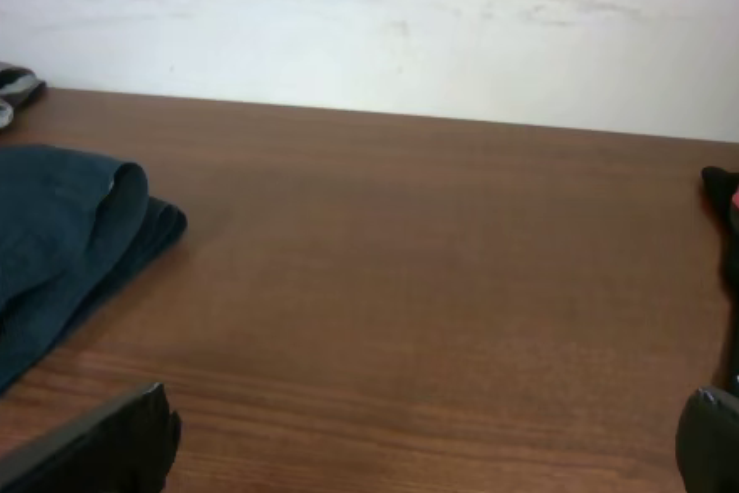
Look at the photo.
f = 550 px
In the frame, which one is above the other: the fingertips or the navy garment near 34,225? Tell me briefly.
The navy garment near 34,225 appears above the fingertips in the frame.
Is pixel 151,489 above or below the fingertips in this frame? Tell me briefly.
Pixel 151,489 appears below the fingertips in the frame.
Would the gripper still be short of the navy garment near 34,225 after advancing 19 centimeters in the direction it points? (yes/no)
Yes
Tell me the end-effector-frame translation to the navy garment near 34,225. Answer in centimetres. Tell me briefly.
Go 26.2 centimeters left, 8.5 centimeters down and 24.9 centimeters forward.
